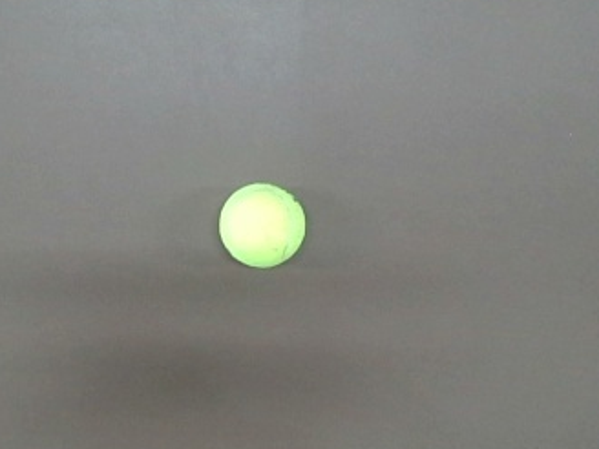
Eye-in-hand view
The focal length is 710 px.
How wide is the small fuzzy yellow-green tennis ball, for grasping purposes in inches?
Answer:
2.5
Depth estimate for the small fuzzy yellow-green tennis ball, please. Report lengths in inches.
Answer:
20.9
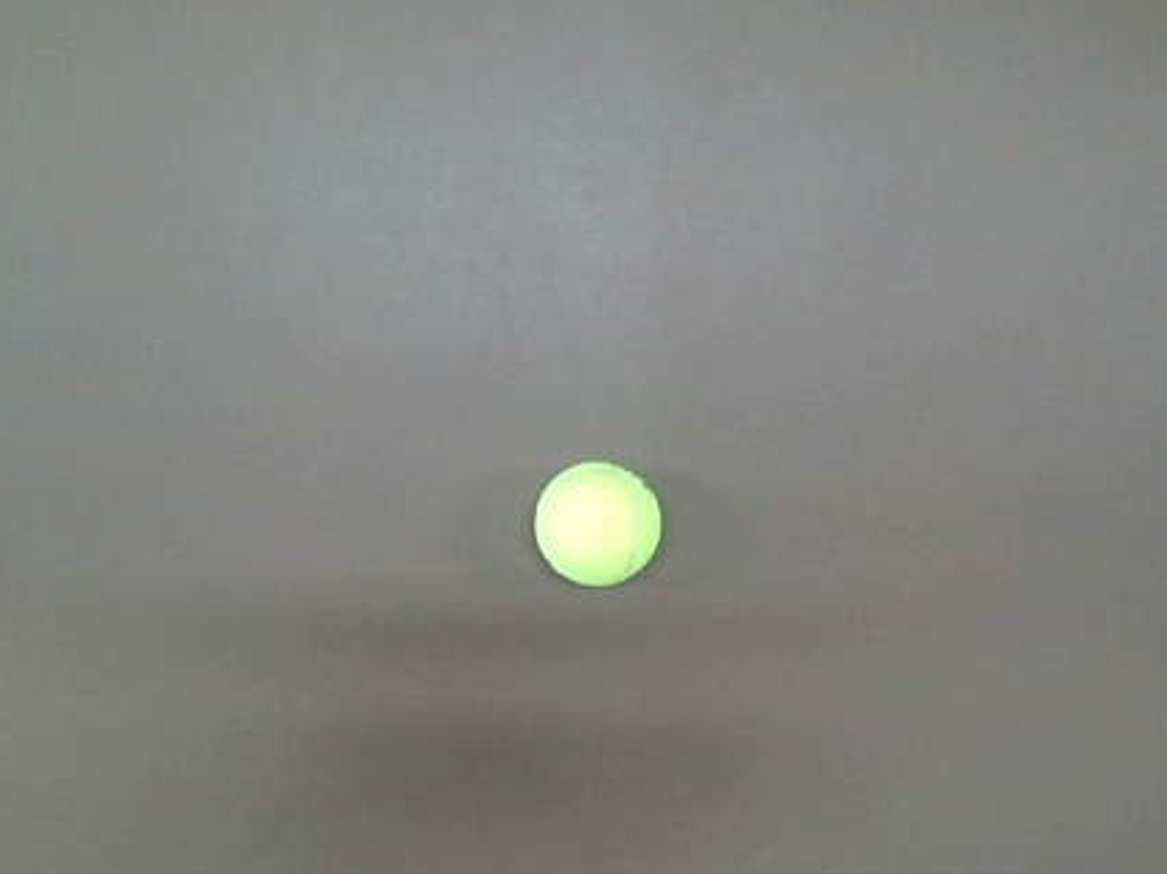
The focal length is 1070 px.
Depth estimate for the small fuzzy yellow-green tennis ball, please. Report lengths in inches.
Answer:
21.4
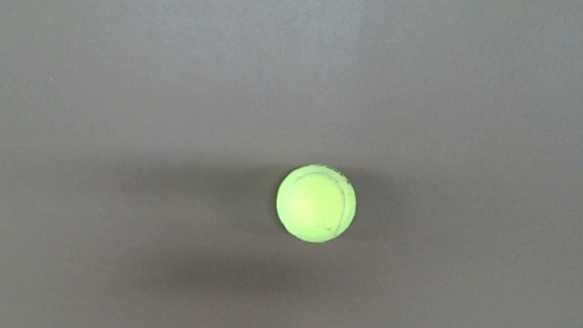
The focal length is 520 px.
Depth estimate for the small fuzzy yellow-green tennis ball, please. Report lengths in inches.
Answer:
16.6
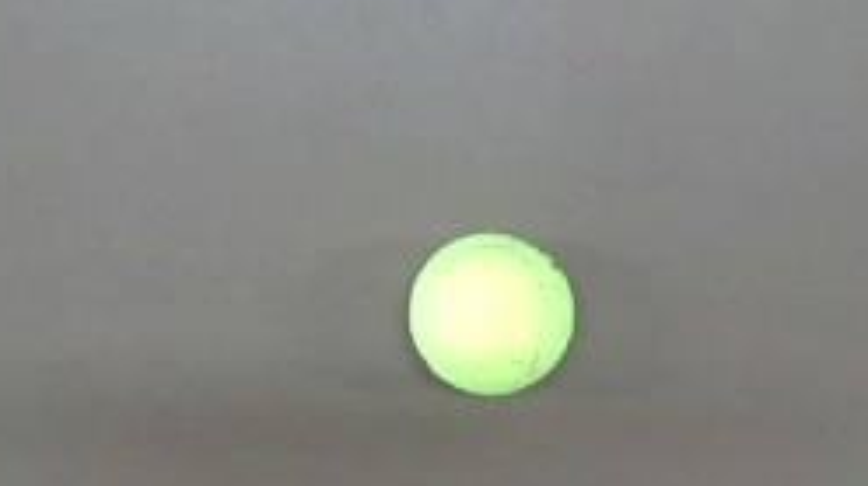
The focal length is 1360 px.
Depth estimate for the small fuzzy yellow-green tennis ball, please. Report lengths in inches.
Answer:
20.9
